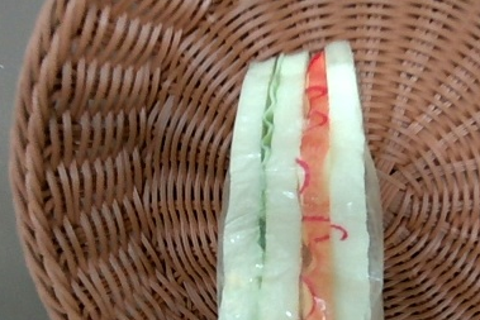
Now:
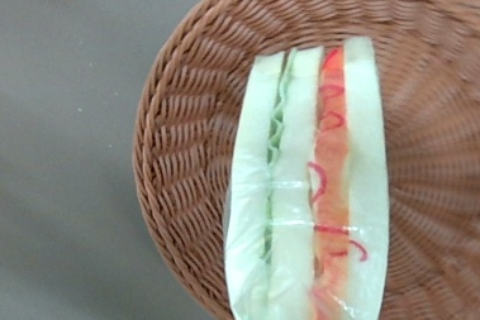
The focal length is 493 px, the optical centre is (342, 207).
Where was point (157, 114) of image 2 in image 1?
[54, 89]
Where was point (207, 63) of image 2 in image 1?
[146, 9]
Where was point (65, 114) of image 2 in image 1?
out of view
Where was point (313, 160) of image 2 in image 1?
moved
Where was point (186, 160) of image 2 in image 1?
[109, 172]
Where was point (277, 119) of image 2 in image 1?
moved
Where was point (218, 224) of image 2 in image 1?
[160, 276]
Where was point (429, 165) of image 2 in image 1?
out of view
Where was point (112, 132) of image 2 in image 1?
out of view
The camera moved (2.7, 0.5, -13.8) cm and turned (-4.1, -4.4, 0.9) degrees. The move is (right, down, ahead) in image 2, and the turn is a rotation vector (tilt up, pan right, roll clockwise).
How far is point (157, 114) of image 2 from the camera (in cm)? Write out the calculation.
In image 1: (54, 89)
Lens distortion: small
Corrected for the turn = (54, 89) rotated by (4.1, 4.4, -0.9) degrees = (96, 61)
Disparity in x = 96 - 157 = -61 px
Pixels from centre = 96 - 342 = -246 px
Depth = (focal length × move right - pixels from centre × move ahead) / disparity = (493 × 2.7 - (-246) × (-13.8)) / (-61) = (1331.1 - 3394.8) / (-61) = -2063.7 / (-61) = 33.8 cm
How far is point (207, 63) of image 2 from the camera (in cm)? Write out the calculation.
In image 1: (146, 9)
Lens distortion: small
Corrected for the turn = (146, 9) rotated by (4.1, 4.4, -0.9) degrees = (180, -24)
Disparity in y = -24 - 63 = -87 px
Pixels from centre = -24 - 207 = -231 px
Depth = (focal length × move down - pixels from centre × move ahead) / disparity = (493 × 0.5 - (-231) × (-13.8)) / (-87) = (246.5 - 3187.8) / (-87) = -2941.3 / (-87) = 33.8 cm
